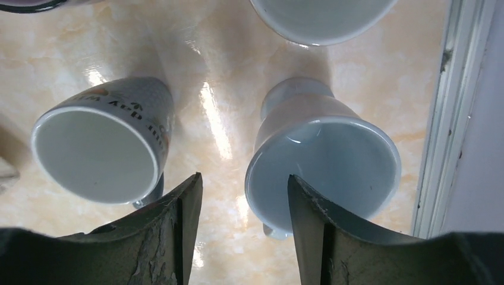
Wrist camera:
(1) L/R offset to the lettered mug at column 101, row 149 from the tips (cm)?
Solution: About 9.7cm left, I think.
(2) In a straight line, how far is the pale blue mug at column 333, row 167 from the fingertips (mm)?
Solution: I estimate 75mm.
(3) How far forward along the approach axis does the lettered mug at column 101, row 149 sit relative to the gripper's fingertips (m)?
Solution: Looks like 0.028m.
